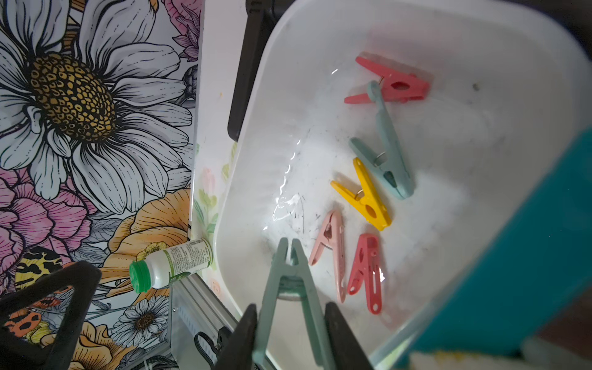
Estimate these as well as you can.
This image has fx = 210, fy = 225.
remaining TCP advance to the small bottle at x=173, y=262 (metres)	0.17
gripper lateral delta to the small bottle at x=173, y=262 (metres; use signs: + is right)	-0.17
gripper approach offset of the mint green clothespin at x=289, y=288 (metres)	0.01
